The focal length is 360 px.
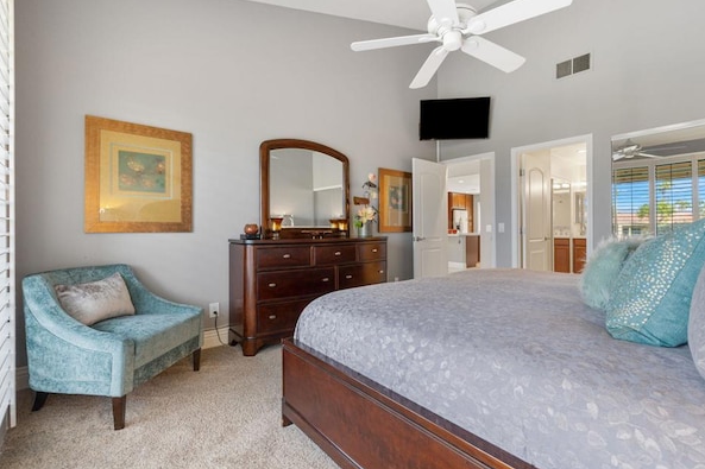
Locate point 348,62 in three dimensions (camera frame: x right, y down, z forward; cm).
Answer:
(-4, -202, 419)

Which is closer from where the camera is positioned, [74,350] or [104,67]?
[74,350]

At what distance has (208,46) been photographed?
324cm

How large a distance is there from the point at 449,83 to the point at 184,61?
3.35 metres

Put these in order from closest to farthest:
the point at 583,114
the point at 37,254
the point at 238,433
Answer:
the point at 238,433 → the point at 37,254 → the point at 583,114

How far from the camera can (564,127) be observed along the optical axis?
3800 millimetres

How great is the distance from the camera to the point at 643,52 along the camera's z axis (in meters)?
3.18

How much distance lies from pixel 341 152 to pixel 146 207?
2070mm

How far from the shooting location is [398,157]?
4.69m

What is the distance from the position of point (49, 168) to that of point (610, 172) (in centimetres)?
475

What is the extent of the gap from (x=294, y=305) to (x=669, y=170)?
3574mm

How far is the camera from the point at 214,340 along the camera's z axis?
3.32 metres

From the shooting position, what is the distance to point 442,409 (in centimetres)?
111

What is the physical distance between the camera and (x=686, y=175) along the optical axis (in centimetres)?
304

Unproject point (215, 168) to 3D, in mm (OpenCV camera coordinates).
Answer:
(-1241, -608, 3301)

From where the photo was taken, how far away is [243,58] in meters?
3.44

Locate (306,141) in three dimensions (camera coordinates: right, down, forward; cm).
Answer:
(-49, -98, 380)

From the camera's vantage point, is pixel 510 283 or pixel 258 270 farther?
pixel 258 270

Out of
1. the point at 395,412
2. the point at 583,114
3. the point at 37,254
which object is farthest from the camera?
the point at 583,114

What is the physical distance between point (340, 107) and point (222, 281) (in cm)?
231

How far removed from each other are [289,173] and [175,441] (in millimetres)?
2479

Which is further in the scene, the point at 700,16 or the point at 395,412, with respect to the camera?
the point at 700,16

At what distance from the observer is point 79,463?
5.56 ft
